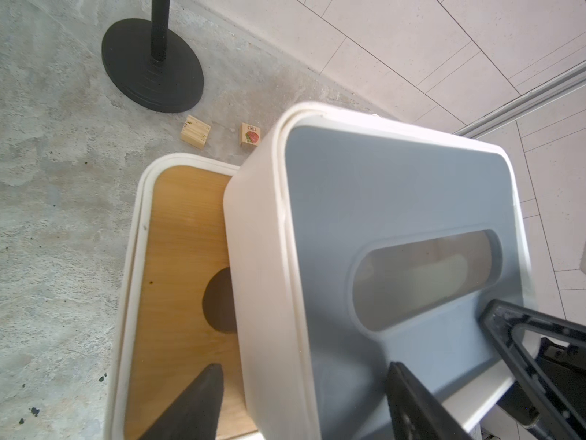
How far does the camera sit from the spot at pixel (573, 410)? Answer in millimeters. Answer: 113 millimeters
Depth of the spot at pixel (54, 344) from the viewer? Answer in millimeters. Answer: 227 millimeters
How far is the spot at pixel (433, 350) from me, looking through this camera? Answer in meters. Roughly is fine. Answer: 0.10 meters
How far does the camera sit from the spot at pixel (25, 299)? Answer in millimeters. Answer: 226 millimeters
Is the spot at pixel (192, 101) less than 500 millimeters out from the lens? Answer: yep
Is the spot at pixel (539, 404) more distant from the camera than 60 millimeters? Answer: yep
